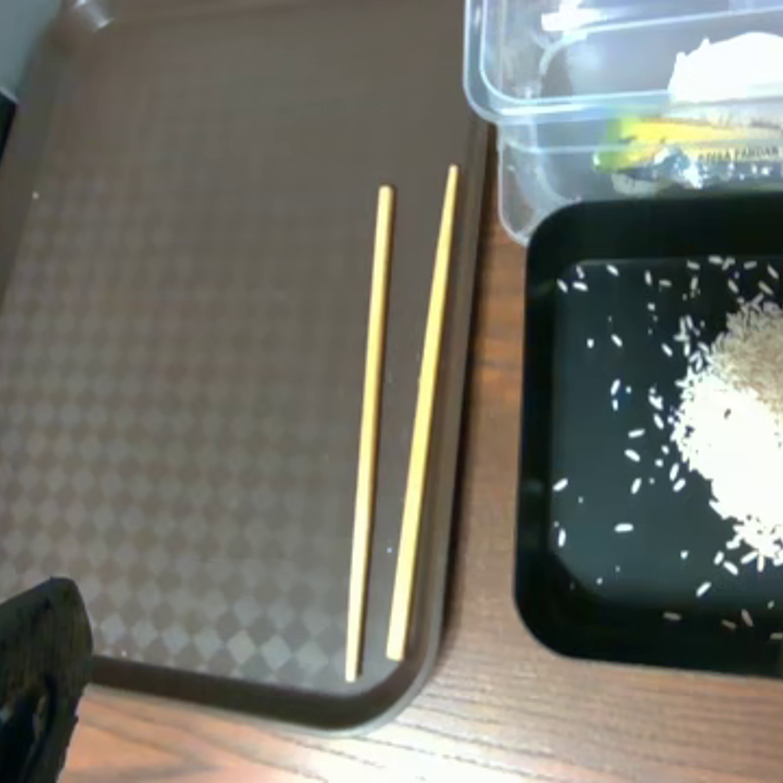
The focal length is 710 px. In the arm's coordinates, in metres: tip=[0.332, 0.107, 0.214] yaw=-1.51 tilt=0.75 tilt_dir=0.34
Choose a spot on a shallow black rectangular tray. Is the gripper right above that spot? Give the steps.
Shallow black rectangular tray: pixel (603, 579)
Going straight down, the gripper lands at: (555, 616)
Offset right in the image ≈ 0.020 m
Offset up in the image ≈ 0.015 m
Image right, in the arm's axes = (cos(yaw), sin(yaw)) = (cos(-1.51), sin(-1.51)) = (0.061, -0.998)
Image up, in the arm's axes = (-sin(yaw), cos(yaw)) = (0.998, 0.061)
Move = offset right × image right + offset up × image up = 0.020 × (0.061, -0.998) + 0.015 × (0.998, 0.061) = (0.016, -0.019) m
Target = tip + move = (0.332, 0.107) + (0.016, -0.019) = (0.348, 0.088) m
Length of the move = √(0.016² + (-0.019)²) = 0.025 m
Lined up (within 0.02 m)? 0.025 ≥ 0.02, so no
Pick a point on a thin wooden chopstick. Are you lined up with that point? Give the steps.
Thin wooden chopstick: pixel (401, 607)
Going straight down, the gripper lands at: (555, 616)
Offset right in the image ≈ -0.067 m
Offset up in the image ≈ 0.002 m
Image right, in the arm's axes = (cos(yaw), sin(yaw)) = (cos(-1.51), sin(-1.51)) = (0.061, -0.998)
Image up, in the arm's axes = (-sin(yaw), cos(yaw)) = (0.998, 0.061)
Move = offset right × image right + offset up × image up = -0.067 × (0.061, -0.998) + 0.002 × (0.998, 0.061) = (-0.002, 0.067) m
Target = tip + move = (0.332, 0.107) + (-0.002, 0.067) = (0.330, 0.174) m
Length of the move = √((-0.002)² + 0.067²) = 0.067 m
Lined up (within 0.02 m)? 0.067 ≥ 0.02, so no
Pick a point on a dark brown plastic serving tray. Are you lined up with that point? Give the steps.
Dark brown plastic serving tray: pixel (140, 460)
Going straight down, the gripper lands at: (555, 616)
Offset right in the image ≈ -0.211 m
Offset up in the image ≈ 0.074 m
Image right, in the arm's axes = (cos(yaw), sin(yaw)) = (cos(-1.51), sin(-1.51)) = (0.061, -0.998)
Image up, in the arm's axes = (-sin(yaw), cos(yaw)) = (0.998, 0.061)
Move = offset right × image right + offset up × image up = -0.211 × (0.061, -0.998) + 0.074 × (0.998, 0.061) = (0.061, 0.215) m
Target = tip + move = (0.332, 0.107) + (0.061, 0.215) = (0.393, 0.322) m
Length of the move = √(0.061² + 0.215²) = 0.223 m
Lined up (within 0.02 m)? 0.223 ≥ 0.02, so no
